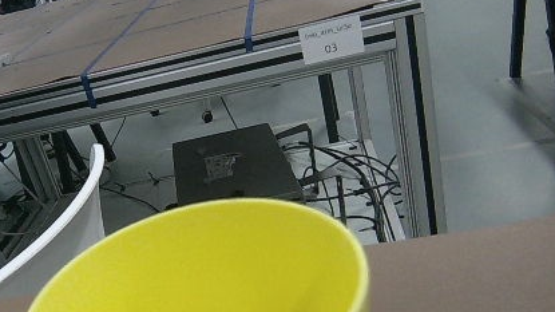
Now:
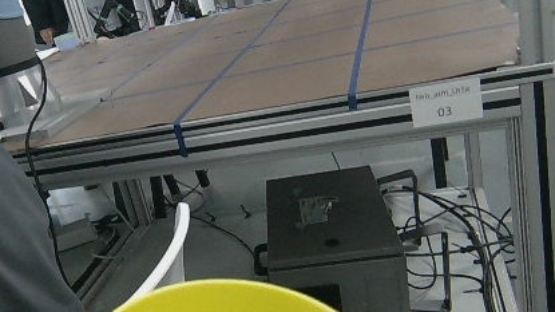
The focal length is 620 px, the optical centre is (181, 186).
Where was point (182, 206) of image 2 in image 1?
[95, 147]
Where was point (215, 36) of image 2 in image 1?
[113, 4]
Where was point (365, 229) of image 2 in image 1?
[268, 180]
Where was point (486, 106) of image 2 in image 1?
[366, 41]
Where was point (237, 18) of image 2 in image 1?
out of view
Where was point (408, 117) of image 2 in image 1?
[299, 55]
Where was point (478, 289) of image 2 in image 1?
[371, 227]
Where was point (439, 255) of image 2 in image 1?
[335, 198]
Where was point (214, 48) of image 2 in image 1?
[113, 13]
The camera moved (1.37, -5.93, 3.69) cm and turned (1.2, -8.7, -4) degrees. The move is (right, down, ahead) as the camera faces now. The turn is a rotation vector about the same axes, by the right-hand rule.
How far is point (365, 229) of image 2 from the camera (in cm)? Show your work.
In image 1: (268, 180)
Lens distortion: small
Without the rotation = (268, 180) rotated by (-1.2, 8.7, 4) degrees = (367, 203)
Shift in y = 203 − 229 = -26 px
Pixels from centre = 203 − 186 = 17 px
Depth = (focal length × move down − pixels from centre × move ahead) / shift = (620 × (-5.93) − 17 × 3.69) / (-26) = (-3676.6 − 62.73) / (-26) = -3739.33 / (-26) = 143.8 cm
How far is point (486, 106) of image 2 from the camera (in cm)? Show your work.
In image 1: (366, 41)
Lens distortion: small
Without the rotation = (366, 41) rotated by (-1.2, 8.7, 4) degrees = (483, 64)
Shift in y = 64 − 106 = -42 px
Pixels from centre = 64 − 186 = -122 px
Depth = (focal length × move down − pixels from centre × move ahead) / shift = (620 × (-5.93) − (-122) × 3.69) / (-42) = (-3676.6 − (-450.18)) / (-42) = -3226.42 / (-42) = 76.8 cm
